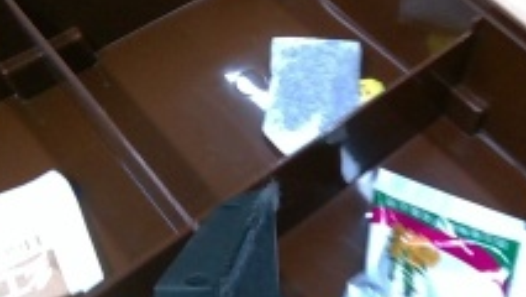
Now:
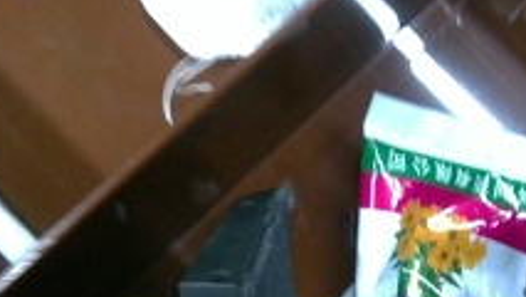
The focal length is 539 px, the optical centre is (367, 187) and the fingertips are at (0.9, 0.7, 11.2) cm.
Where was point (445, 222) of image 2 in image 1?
[417, 239]
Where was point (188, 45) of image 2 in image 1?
[283, 151]
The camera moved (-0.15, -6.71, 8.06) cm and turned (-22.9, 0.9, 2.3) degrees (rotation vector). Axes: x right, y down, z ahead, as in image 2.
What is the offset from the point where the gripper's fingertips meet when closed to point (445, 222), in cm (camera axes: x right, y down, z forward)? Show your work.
Match in image 1: (417, 239)
Lens distortion: small
With the camera's turn undone = (417, 239) rotated by (22.9, -0.9, -2.3) degrees = (408, 16)
Shift in y = 16 - 222 = -206 px
Pixels from centre = 16 - 187 = -171 px
Depth = (focal length * move down - pixels from centre * move ahead) / shift = (539 * (-6.71) - (-171) * 8.06) / (-206) = (-3616.69 - (-1378.26)) / (-206) = -2238.43 / (-206) = 10.9 cm
Right of the camera = (x - centre x) * depth / focal length = (445 - 367) * 10.9 / 539 = 1.6 cm
Down from the camera = (y - centre y) * depth / focal length = (222 - 187) * 10.9 / 539 = 0.7 cm
From the fingertips = (right, down, depth) - fingertips = (1.6, 0.7, 10.9) - (0.9, 0.7, 11.2) = (0.7, 0.0, -0.3) cm
Would closing now pinch that exact spot? yes
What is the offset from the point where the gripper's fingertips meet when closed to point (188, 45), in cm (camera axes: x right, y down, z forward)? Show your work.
Match in image 1: (283, 151)
Lens distortion: small
With the camera's turn undone = (283, 151) rotated by (22.9, -0.9, -2.3) degrees = (258, -80)
Shift in y = -80 - 45 = -125 px
Pixels from centre = -80 - 187 = -267 px
Depth = (focal length * move down - pixels from centre * move ahead) / shift = (539 * (-6.71) - (-267) * 8.06) / (-125) = (-3616.69 - (-2152.02)) / (-125) = -1464.67 / (-125) = 11.7 cm
Right of the camera = (x - centre x) * depth / focal length = (188 - 367) * 11.7 / 539 = -3.9 cm
Down from the camera = (y - centre y) * depth / focal length = (45 - 187) * 11.7 / 539 = -3.1 cm
From the fingertips = (right, down, depth) - fingertips = (-3.9, -3.1, 11.7) - (0.9, 0.7, 11.2) = (-4.8, -3.8, 0.5) cm
Would closing now pinch that exact spot? no
